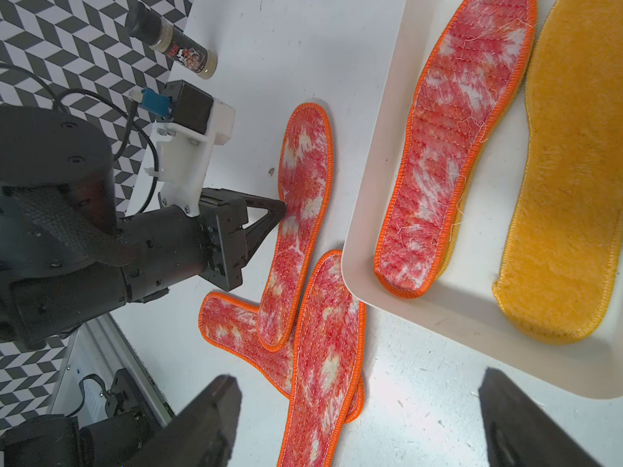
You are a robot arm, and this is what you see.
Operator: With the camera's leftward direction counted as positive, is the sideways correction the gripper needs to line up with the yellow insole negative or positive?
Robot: Negative.
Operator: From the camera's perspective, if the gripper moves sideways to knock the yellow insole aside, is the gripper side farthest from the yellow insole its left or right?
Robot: Left.
